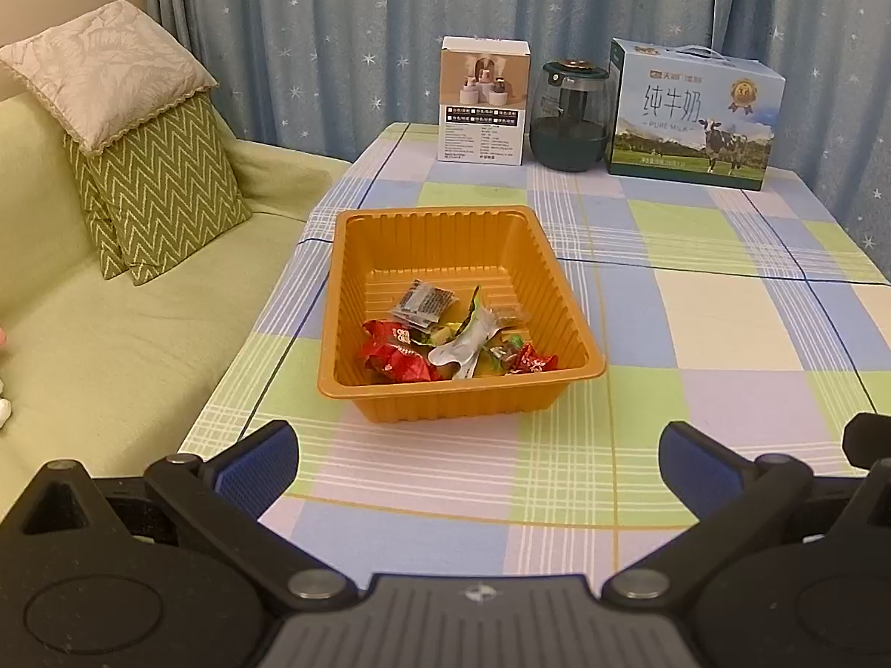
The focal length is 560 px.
Does a rightward nudge carry the blue milk box seen at (699,116) away from the centre or toward the centre of the image? Answer: Away from the centre
Dragging the blue milk box seen at (699,116) to the right in the image: away from the centre or toward the centre? Answer: Away from the centre
